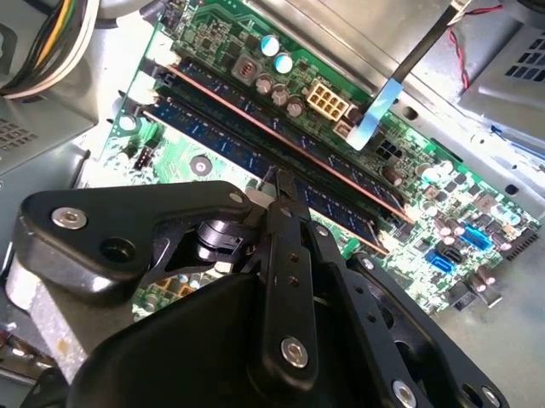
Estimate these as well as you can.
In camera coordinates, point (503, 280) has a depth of 21.1 centimeters.
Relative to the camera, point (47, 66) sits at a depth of 15.5 centimeters.
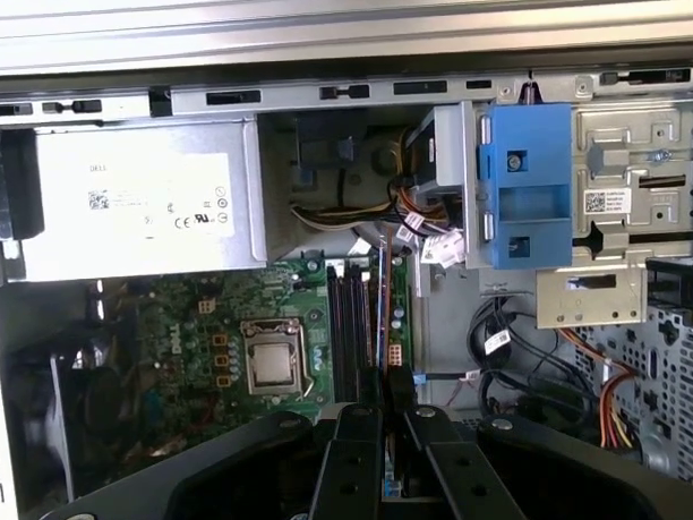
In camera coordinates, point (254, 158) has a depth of 23.3 centimeters.
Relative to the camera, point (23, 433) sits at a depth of 24.0 centimeters.
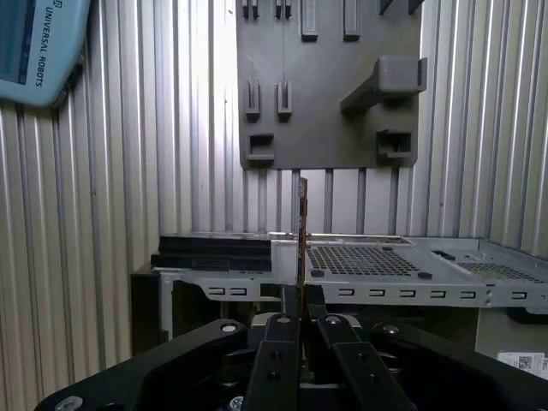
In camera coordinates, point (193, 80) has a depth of 38.3 centimeters.
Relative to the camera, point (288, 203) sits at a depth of 40.1 centimeters.
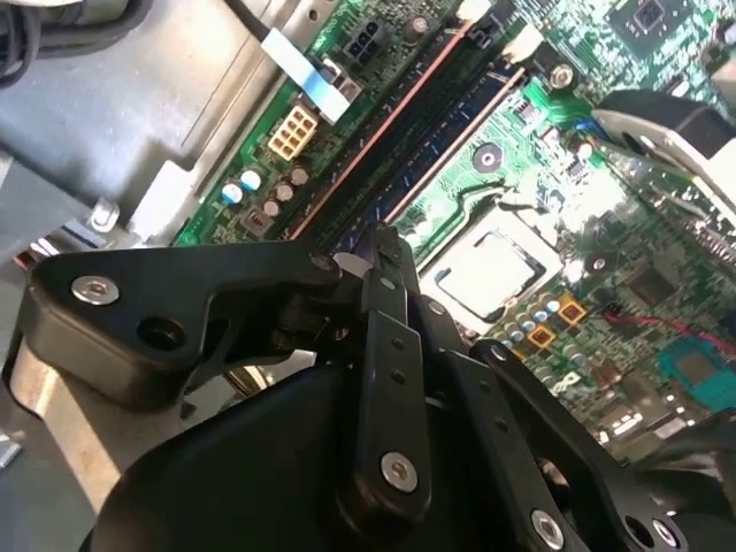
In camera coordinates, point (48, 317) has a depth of 6.3 centimeters.
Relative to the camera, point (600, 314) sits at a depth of 22.2 centimeters.
